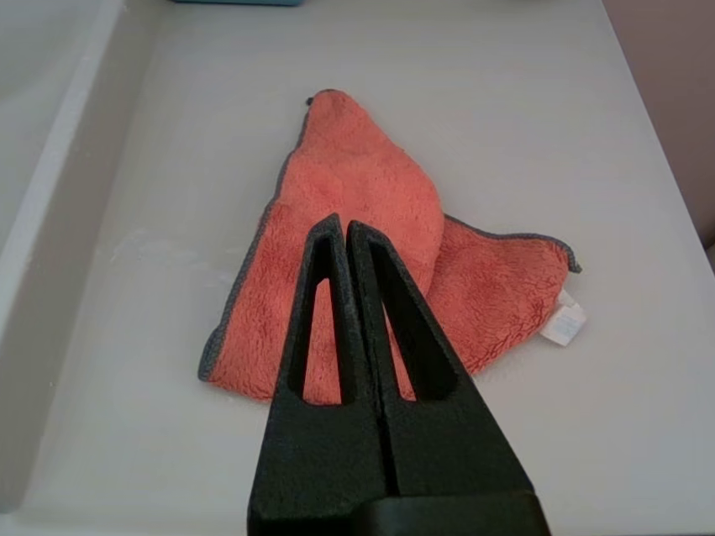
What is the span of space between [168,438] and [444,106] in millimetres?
271

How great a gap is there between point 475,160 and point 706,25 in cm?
26.7

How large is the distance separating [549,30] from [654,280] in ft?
0.677

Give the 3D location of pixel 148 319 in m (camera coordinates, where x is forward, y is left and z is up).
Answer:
(0.290, 0.115, -0.029)

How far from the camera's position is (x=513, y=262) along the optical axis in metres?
0.293

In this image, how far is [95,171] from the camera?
304mm

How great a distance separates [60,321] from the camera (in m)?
0.272

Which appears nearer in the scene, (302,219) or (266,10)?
(302,219)

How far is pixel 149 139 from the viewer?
343 millimetres

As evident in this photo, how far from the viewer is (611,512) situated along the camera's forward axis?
0.877 feet

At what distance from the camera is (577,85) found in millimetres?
393

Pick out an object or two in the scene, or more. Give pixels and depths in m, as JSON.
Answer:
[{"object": "towel", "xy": [359, 180], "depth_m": 0.298}]

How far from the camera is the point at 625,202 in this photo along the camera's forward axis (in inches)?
13.85

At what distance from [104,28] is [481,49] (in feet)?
0.852

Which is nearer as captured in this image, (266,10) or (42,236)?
(42,236)

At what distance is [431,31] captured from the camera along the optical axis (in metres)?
0.403

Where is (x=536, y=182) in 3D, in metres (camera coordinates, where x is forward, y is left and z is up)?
(0.351, -0.112, 0.054)

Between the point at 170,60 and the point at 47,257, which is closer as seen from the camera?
the point at 47,257
